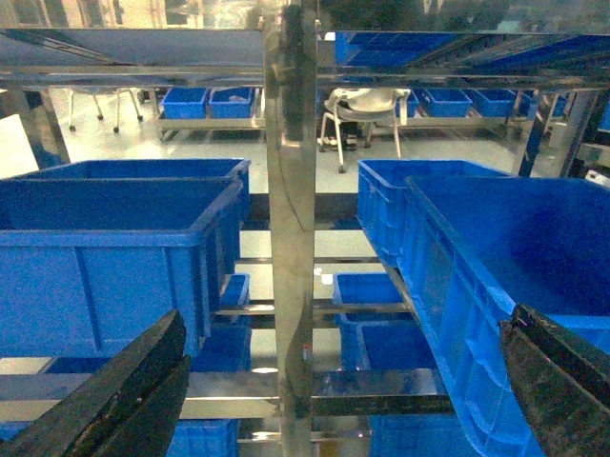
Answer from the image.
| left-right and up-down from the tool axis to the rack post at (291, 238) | 2.7 cm to the left, then 9.8 cm down |
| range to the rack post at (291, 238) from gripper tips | 23.1 cm |
